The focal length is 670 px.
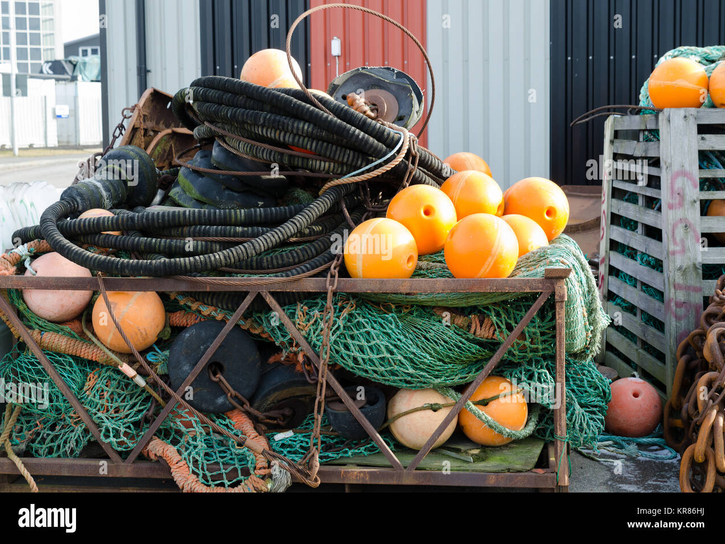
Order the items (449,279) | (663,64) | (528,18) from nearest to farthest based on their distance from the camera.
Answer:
(449,279), (663,64), (528,18)

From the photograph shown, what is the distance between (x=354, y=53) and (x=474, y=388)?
203 inches

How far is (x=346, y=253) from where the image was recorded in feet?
10.7

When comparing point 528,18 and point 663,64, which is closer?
point 663,64

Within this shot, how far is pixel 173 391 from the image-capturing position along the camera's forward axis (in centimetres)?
330

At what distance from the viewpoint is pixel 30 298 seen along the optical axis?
343 cm

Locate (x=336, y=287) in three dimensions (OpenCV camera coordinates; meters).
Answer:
(-0.12, 0.07, 3.13)

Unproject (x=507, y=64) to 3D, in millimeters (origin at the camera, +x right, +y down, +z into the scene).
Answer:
(1540, -2205, 7167)

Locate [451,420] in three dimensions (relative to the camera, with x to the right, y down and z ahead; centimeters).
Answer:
(42, 70, 316)

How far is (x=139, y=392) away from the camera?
350 cm

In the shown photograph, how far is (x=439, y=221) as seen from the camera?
3446 millimetres

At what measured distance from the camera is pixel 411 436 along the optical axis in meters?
3.26

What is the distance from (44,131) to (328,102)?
29116 millimetres

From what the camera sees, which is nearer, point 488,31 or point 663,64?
point 663,64

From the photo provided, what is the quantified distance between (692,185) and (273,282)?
8.96 ft

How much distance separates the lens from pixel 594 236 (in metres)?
6.34

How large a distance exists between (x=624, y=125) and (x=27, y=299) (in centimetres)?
416

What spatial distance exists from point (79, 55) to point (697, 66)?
43510mm

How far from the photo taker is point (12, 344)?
12.3 ft

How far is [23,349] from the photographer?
3671 mm

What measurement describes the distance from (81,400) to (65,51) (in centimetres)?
4908

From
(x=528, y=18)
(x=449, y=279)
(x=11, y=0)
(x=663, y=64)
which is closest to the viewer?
(x=449, y=279)
